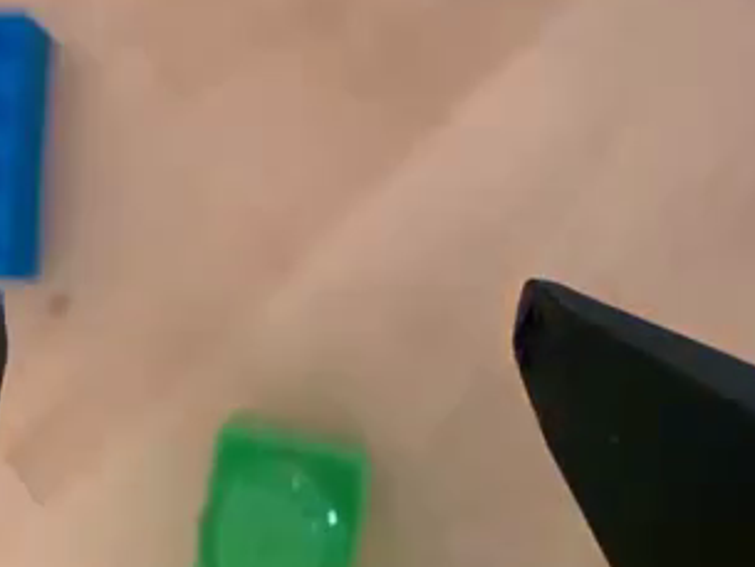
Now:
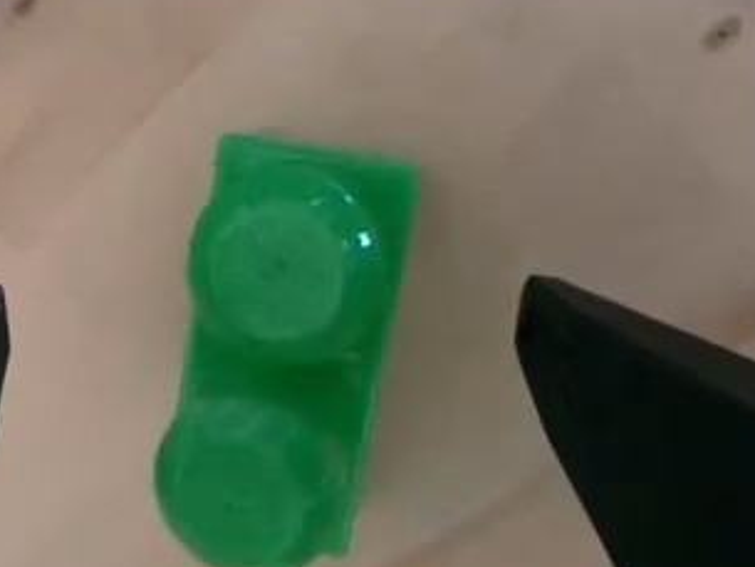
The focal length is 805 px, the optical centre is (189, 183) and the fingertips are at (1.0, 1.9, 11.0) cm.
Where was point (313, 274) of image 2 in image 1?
[294, 557]
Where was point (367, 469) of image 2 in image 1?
out of view
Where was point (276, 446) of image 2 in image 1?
out of view
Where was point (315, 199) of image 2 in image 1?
[295, 496]
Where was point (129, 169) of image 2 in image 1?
[142, 445]
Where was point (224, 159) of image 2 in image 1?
[224, 449]
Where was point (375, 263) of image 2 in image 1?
[338, 539]
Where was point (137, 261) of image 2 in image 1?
[145, 522]
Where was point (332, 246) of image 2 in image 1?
[306, 528]
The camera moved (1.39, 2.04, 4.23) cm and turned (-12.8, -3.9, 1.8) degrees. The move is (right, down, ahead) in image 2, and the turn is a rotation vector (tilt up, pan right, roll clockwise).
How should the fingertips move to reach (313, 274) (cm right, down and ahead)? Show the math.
In image 1: (294, 557)
Lens distortion: small
Without the rotation = (294, 557) rotated by (12.8, 3.9, -1.8) degrees = (349, 355)
Shift in y = 355 − 274 = 81 px
Pixels from centre = 355 − 183 = 172 px
Depth = (focal length × move down − pixels from centre × move ahead) ÷ shift = (805 × 2.04 − 172 × 4.23) ÷ 81 = (1642.2 − 727.56) ÷ 81 = 914.64 ÷ 81 = 11.3 cm
Right of the camera = (x − centre x) × depth ÷ focal length = (313 − 189) × 11.3 ÷ 805 = 1.7 cm
Down from the camera = (y − centre y) × depth ÷ focal length = (274 − 183) × 11.3 ÷ 805 = 1.3 cm
Offset = (right, down, depth) − fingertips = (1.7, 1.3, 11.3) − (1.0, 1.9, 11.0) = (0.7, -0.6, 0.3) cm
Between the fingers? maybe
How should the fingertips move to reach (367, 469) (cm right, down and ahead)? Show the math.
In image 1: out of view, so can't triangulate
Depth ≈ 14.0 cm
Right of the camera = (x − centre x) × depth ÷ focal length = (367 − 189) × 14.0 ÷ 805 = 3.1 cm
Down from the camera = (y − centre y) × depth ÷ focal length = (469 − 183) × 14.0 ÷ 805 = 5.0 cm
Offset = (right, down, depth) − fingertips = (3.1, 5.0, 14.0) − (1.0, 1.9, 11.0) = (2.1, 3.1, 3.0) cm
Between the fingers? no
